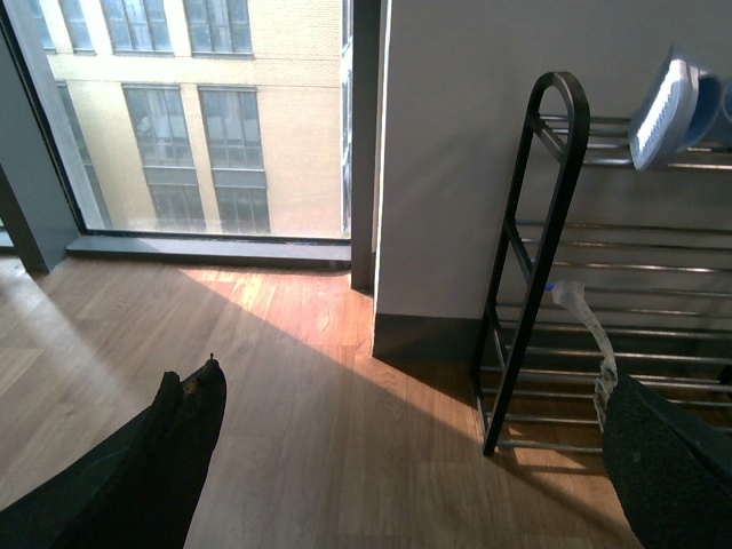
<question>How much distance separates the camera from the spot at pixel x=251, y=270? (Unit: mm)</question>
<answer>1124</answer>
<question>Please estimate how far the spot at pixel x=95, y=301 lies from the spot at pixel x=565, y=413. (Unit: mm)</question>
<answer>977</answer>
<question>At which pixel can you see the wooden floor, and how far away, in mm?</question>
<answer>x=287, y=379, 797 mm</answer>
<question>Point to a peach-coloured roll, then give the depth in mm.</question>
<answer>Peach-coloured roll not found.</answer>
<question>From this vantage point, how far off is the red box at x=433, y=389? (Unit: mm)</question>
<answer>Not in view.</answer>
